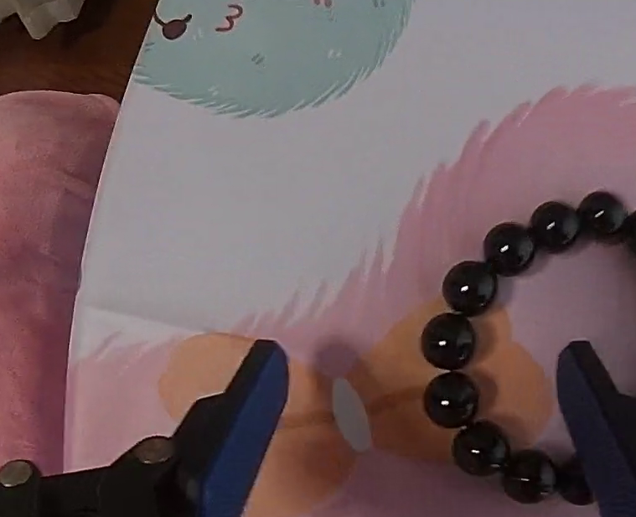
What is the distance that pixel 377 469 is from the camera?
13.8 cm

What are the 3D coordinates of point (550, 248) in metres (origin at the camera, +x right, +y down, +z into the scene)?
(0.066, -0.002, 0.137)

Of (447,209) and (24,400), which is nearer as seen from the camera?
(447,209)

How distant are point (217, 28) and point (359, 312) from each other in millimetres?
119

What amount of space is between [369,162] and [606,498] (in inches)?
4.61

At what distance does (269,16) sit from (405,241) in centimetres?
10.0

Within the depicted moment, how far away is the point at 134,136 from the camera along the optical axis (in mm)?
175

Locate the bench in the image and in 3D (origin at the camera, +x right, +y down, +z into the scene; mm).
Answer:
(522, 15), at (72, -89, 162)

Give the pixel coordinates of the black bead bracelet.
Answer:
(470, 287)

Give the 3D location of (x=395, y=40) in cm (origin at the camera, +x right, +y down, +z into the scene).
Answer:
(2.5, -7.6, 16.7)

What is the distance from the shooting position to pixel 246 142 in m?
0.167

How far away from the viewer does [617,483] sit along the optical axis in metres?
0.070

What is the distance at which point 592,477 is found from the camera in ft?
0.275

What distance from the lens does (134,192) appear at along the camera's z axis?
0.558 ft

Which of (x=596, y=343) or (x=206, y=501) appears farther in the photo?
(x=596, y=343)

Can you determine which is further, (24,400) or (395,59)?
(24,400)

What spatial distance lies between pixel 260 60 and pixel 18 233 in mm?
292

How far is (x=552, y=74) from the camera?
0.155 meters

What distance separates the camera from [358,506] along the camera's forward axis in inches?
5.38
